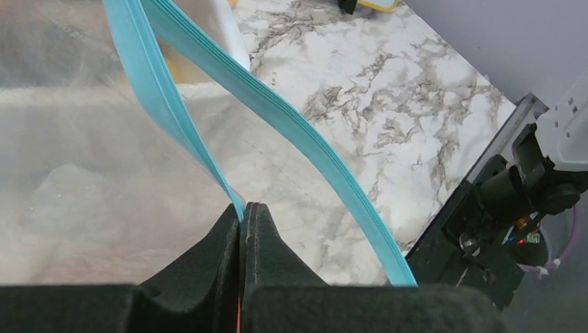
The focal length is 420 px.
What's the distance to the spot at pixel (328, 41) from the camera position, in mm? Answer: I'd estimate 628 mm.
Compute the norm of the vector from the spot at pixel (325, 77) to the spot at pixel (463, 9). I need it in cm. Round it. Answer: 36 cm
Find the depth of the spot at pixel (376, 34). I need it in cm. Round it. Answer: I'd say 69 cm.
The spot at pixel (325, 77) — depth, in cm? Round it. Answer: 59 cm from the camera.
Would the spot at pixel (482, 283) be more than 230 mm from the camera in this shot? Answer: Yes.
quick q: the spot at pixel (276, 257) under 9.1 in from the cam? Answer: Yes.
